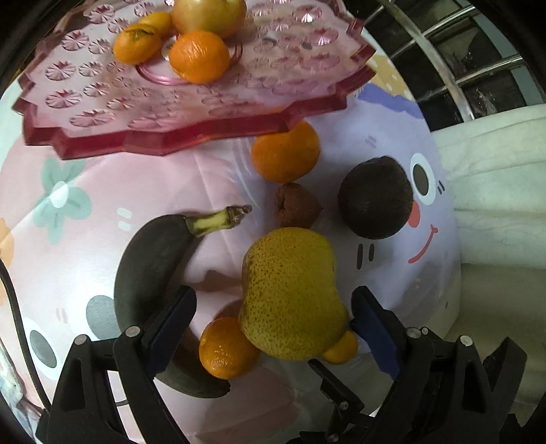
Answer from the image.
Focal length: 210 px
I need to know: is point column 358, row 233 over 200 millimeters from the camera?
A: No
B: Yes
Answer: A: No
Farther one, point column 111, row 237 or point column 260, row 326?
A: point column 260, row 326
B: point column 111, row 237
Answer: B: point column 111, row 237
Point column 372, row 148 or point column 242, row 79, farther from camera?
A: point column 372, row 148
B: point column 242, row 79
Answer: A: point column 372, row 148
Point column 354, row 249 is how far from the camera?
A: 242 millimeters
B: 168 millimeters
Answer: B: 168 millimeters
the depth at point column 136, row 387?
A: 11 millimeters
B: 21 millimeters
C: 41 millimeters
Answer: C: 41 millimeters
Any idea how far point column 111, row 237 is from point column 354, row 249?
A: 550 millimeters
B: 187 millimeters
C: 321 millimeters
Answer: B: 187 millimeters
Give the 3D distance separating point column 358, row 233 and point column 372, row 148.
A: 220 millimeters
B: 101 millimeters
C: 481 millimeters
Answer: B: 101 millimeters
